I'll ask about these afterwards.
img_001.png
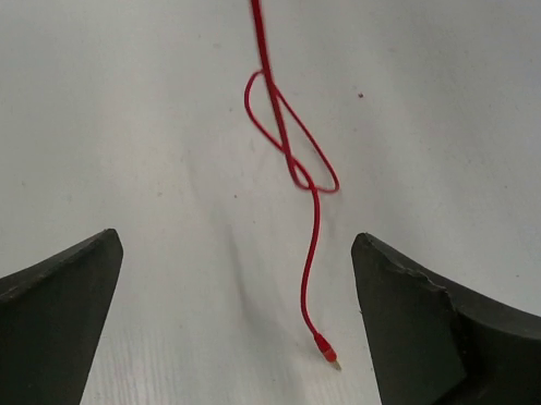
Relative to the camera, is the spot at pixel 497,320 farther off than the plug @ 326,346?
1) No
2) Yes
1)

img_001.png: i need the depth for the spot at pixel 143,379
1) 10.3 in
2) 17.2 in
1)

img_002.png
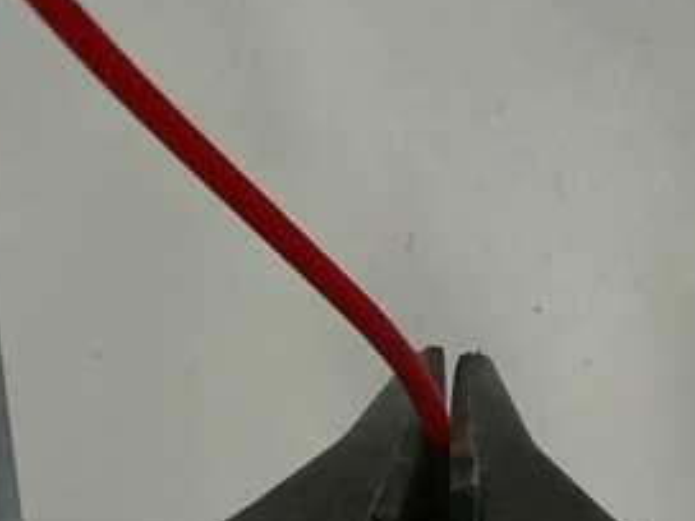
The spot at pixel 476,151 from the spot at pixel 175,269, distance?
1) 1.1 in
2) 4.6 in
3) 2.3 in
2)

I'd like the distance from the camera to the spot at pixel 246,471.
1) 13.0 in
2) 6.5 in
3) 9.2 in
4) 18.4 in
1)

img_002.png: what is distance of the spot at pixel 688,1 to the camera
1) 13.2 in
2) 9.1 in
1)

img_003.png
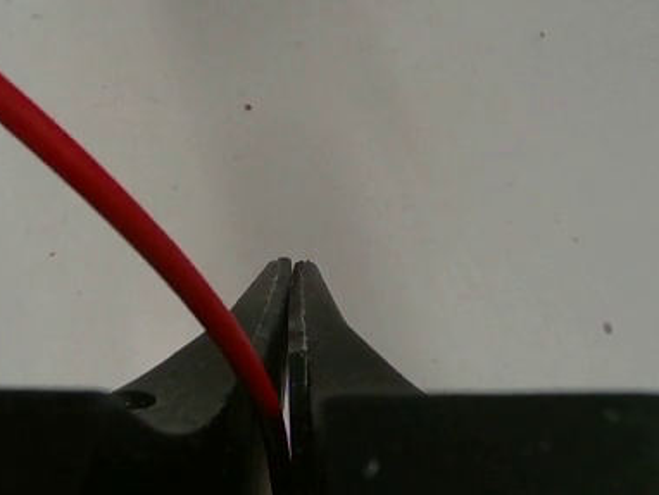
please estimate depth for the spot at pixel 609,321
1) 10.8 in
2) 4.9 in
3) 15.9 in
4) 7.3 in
3)

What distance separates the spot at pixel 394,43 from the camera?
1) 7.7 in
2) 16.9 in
2)

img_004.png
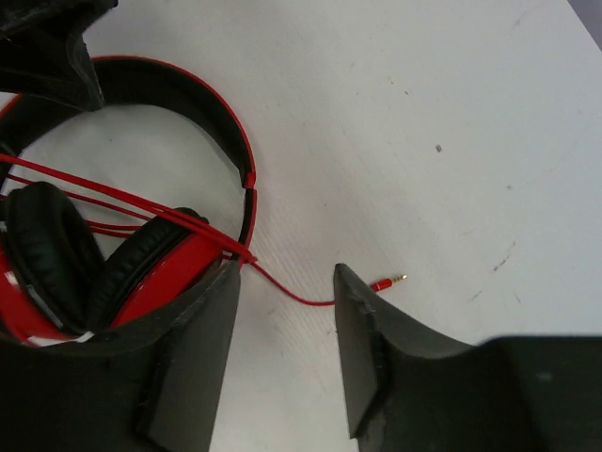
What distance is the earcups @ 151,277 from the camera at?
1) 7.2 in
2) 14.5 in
1)

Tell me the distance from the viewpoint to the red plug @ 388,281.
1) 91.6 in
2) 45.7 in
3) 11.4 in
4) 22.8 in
3)

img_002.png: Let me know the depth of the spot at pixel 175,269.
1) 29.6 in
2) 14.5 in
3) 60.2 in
2)

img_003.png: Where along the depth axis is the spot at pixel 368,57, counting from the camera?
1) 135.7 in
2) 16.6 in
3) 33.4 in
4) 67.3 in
2)

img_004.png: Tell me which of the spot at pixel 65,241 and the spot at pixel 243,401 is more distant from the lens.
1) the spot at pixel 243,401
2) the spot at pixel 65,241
1)

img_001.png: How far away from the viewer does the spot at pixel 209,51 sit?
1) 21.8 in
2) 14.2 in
2)

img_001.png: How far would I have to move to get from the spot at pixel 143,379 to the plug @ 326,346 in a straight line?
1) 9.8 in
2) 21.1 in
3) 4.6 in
3)

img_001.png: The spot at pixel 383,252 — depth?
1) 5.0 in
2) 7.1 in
1)

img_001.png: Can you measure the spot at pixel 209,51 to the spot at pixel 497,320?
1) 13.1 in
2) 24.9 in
1)

